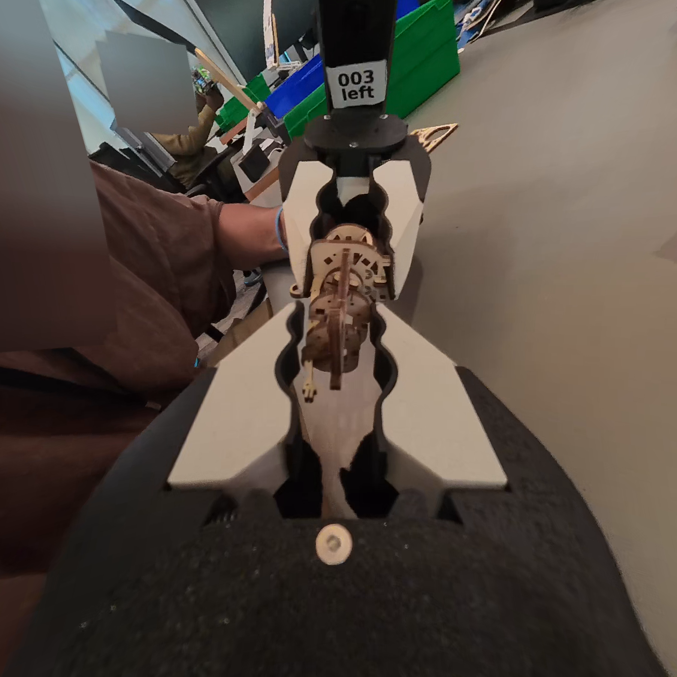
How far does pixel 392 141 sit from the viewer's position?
7.82 inches

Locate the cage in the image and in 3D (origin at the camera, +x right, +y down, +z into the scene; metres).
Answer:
(347, 255), at (0.004, -0.040, 0.143)

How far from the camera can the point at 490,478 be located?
63mm

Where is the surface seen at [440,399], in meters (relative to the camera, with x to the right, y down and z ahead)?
(0.028, 0.016, 0.082)

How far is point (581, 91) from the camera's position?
289 mm

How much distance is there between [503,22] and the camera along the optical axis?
0.556 m

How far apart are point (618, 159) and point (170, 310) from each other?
1.381 feet

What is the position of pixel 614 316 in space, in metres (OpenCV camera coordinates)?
(0.142, -0.011, 0.155)

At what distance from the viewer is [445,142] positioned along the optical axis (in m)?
0.382

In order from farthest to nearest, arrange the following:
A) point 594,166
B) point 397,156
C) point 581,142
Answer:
point 581,142 → point 594,166 → point 397,156

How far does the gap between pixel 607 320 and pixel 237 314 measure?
1412 mm

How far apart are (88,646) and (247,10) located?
4219 mm

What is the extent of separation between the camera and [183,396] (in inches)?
3.30

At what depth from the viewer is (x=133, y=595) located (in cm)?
4.5

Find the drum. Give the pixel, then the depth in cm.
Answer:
(338, 335), 11.6 cm

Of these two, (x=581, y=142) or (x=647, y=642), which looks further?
(x=581, y=142)

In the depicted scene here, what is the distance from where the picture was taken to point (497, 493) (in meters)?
0.061

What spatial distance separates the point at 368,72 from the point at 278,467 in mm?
241

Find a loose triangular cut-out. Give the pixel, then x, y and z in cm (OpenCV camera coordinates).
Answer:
[435,134], at (13.4, -28.2, 41.3)

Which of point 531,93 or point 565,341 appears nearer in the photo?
point 565,341
